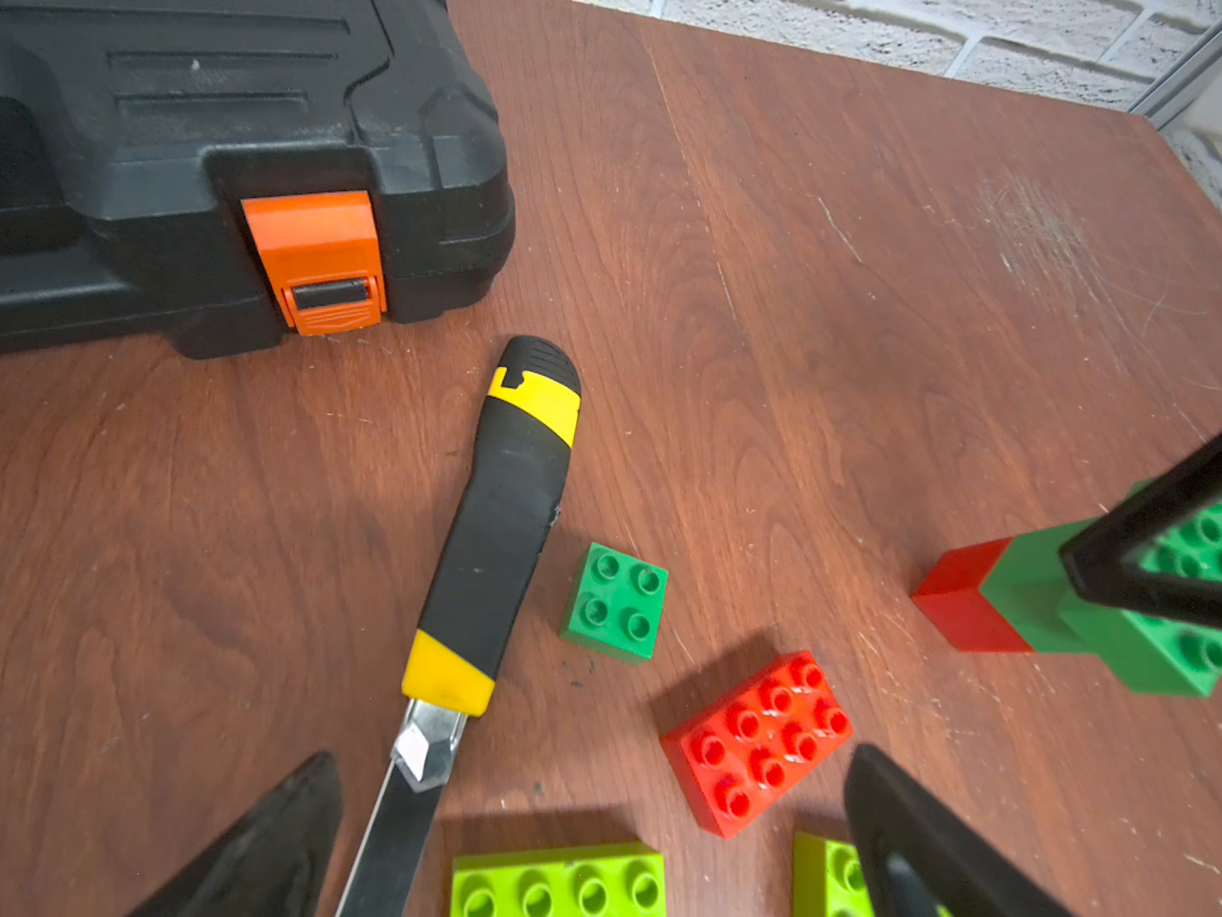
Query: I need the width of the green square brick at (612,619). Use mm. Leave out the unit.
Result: 32
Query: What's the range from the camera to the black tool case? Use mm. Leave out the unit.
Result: 134
